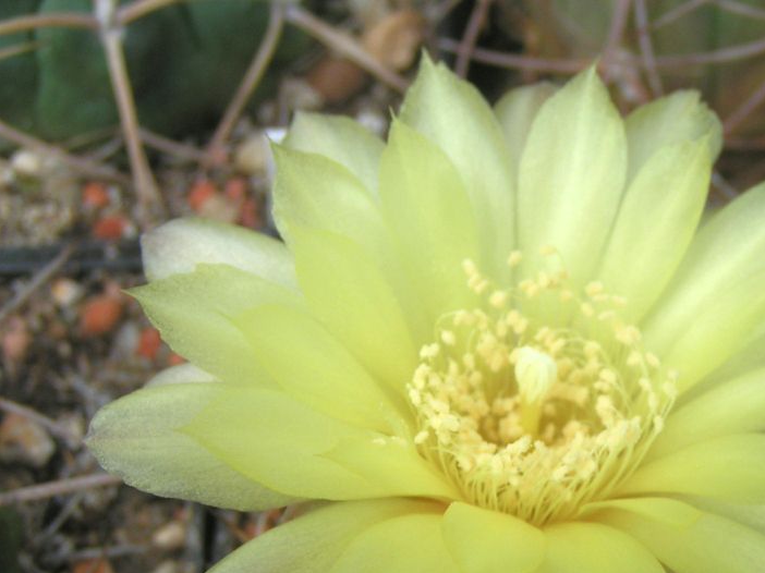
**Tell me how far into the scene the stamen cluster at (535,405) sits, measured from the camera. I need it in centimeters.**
Roughly 13.6 cm from the viewpoint.

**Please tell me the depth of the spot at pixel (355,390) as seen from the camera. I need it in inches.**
It's about 4.9 in away.

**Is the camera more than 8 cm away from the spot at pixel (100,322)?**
Yes

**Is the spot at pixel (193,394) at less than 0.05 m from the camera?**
No

